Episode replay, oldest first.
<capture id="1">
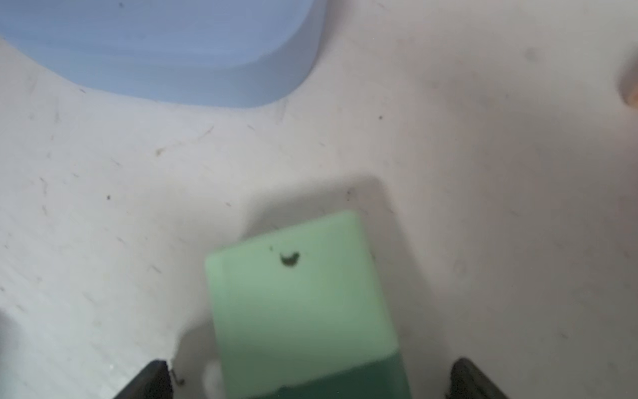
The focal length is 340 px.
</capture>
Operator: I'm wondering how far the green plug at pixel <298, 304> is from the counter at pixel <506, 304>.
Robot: 66 mm
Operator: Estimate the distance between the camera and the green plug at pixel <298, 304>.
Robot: 78 mm
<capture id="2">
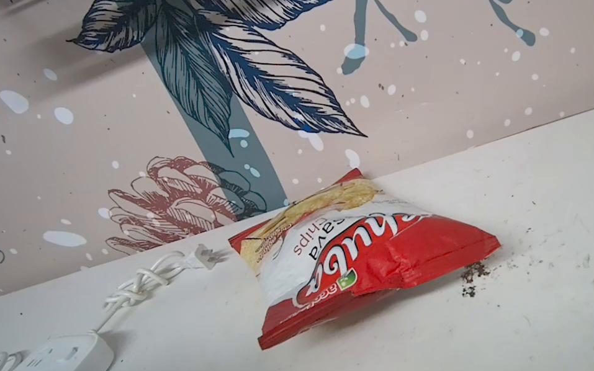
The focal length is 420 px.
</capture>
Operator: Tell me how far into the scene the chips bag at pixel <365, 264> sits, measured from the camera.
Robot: 296 mm
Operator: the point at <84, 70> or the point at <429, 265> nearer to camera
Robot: The point at <429, 265>
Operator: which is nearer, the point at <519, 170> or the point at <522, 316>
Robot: The point at <522, 316>
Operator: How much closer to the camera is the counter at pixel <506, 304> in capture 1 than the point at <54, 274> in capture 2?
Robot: 692 mm
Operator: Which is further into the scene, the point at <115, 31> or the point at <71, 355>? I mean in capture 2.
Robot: The point at <115, 31>
